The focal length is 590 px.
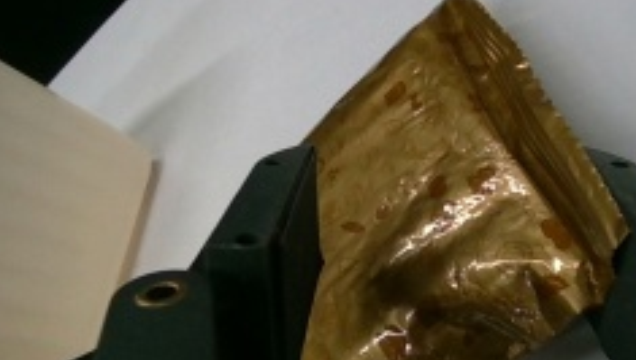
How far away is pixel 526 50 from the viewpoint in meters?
0.139

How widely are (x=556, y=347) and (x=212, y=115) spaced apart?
21.6 cm

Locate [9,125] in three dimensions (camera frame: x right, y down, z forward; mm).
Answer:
(-126, -22, 258)

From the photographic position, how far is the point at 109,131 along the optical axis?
29.2cm

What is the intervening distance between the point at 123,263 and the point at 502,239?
22.8cm

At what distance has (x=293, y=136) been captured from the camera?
8.37 inches

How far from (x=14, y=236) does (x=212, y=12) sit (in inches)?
6.62

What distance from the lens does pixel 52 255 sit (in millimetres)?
257

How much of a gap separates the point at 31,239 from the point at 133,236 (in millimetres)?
50

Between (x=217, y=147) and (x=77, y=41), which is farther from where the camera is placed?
(x=77, y=41)

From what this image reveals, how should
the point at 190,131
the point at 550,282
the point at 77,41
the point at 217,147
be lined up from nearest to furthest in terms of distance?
the point at 550,282, the point at 217,147, the point at 190,131, the point at 77,41

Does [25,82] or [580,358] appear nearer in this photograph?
[580,358]

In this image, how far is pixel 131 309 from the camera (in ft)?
0.232

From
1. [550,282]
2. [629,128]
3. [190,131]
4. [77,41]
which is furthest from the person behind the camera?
[77,41]

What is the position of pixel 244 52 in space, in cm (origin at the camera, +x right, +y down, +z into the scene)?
(-3.3, -6.0, 28.2)

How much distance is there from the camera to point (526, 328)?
81 millimetres

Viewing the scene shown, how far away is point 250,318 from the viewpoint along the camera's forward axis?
0.255 ft

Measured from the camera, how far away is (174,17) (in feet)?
1.370

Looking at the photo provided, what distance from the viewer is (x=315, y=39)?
230mm

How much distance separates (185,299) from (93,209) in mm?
219

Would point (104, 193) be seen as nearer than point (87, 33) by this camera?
Yes

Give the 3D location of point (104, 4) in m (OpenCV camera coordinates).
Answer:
(-0.541, -0.451, 1.570)
